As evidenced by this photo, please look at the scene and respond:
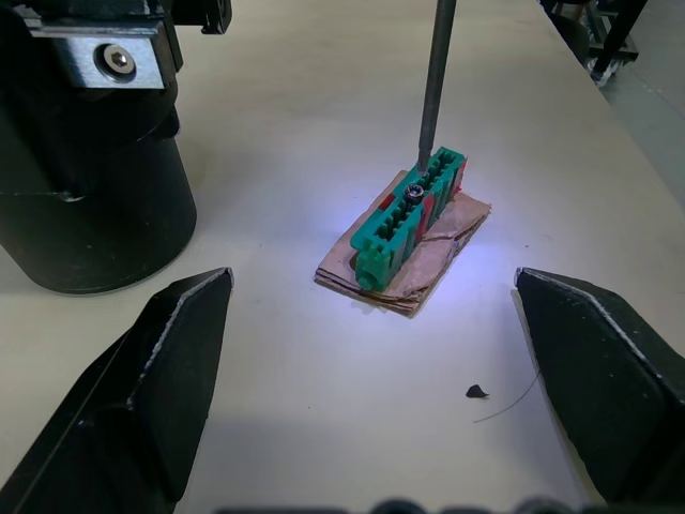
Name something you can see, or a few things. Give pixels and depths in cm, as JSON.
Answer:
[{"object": "small green terminal-like block", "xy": [409, 214], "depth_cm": 10.1}]

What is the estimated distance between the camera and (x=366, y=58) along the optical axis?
0.611 ft

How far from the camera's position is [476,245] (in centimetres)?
11.5

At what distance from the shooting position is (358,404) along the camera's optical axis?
86mm

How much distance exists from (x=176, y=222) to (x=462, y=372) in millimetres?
78

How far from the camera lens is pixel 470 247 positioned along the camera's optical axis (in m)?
0.114

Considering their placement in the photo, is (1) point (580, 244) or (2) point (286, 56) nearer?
(1) point (580, 244)

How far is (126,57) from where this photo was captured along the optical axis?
0.216 ft

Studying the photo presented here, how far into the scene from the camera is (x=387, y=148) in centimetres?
14.2

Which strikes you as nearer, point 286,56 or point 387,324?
point 387,324

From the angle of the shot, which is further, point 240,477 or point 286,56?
point 286,56

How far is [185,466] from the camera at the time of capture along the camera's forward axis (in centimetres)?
7.2

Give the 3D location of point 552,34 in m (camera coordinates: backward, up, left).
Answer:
(-0.208, 0.109, -0.105)

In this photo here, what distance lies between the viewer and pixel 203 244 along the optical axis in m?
0.113

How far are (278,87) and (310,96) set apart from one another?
0.050 ft

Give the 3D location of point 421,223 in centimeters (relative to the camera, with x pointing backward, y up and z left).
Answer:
(-10.5, 0.8, -1.9)

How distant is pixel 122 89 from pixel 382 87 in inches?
4.55
